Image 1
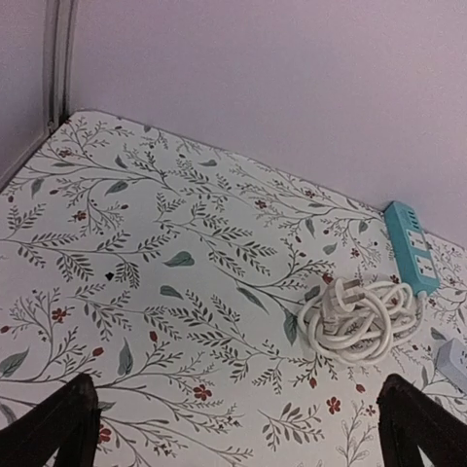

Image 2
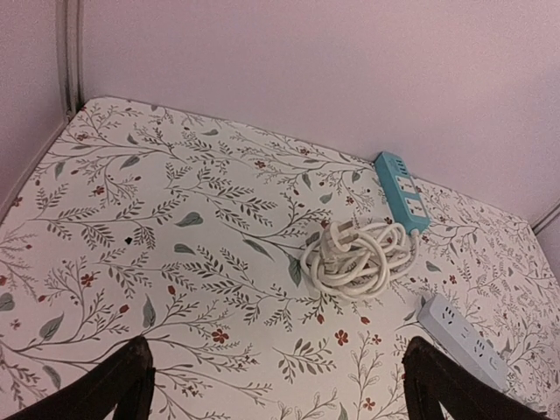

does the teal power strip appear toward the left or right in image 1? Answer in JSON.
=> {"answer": "right"}
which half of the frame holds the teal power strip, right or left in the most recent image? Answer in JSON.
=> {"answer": "right"}
